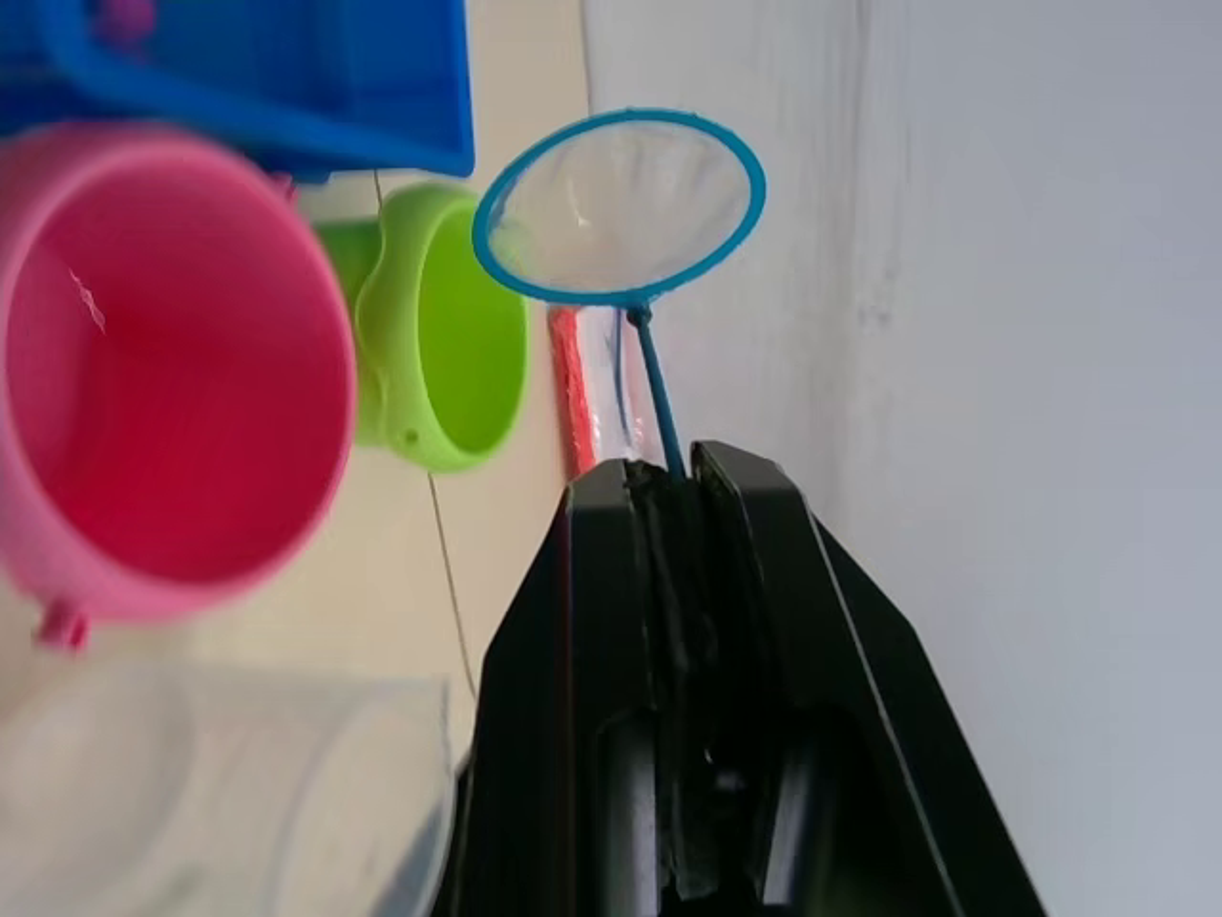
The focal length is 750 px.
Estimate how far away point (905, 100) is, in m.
0.655
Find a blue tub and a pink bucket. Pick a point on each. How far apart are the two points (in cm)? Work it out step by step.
Blue tub: pixel (325, 86), depth ≈ 33.4 cm
Pink bucket: pixel (149, 339), depth ≈ 23.5 cm
Difference across the image ≈ 12.9 cm
Depth difference = 33.4 - 23.5 = 9.9 cm
Straight-line distance = √(difference across the image² + depth difference²) = √(12.9² + 9.9²) = 16.3 cm
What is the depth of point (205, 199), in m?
0.191
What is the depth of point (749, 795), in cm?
6.4
